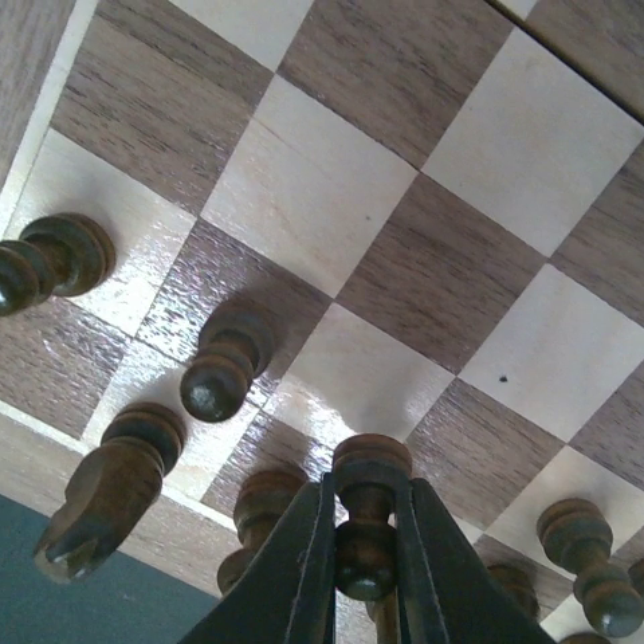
Query: How far to the left or right of where the gripper is pointing is the dark pawn seen at (63,254)? Answer in a sentence.
Result: Measured sideways from the fingers, the position of the dark pawn seen at (63,254) is 2.1 inches left.
Query: Using the camera on my hand, how far up or down is the dark pawn seen at (63,254) from where I point? Answer in a sentence.
Result: According to the wrist camera, the dark pawn seen at (63,254) sits relative to the claw's center line at 1.7 inches up.
Query: How far must I push the gripper forward so the fingertips line up with the dark pawn seen at (63,254)? Answer in a sentence.
Result: Moving straight along its axis, the tool tip reaches the level of the dark pawn seen at (63,254) after 0.6 inches.
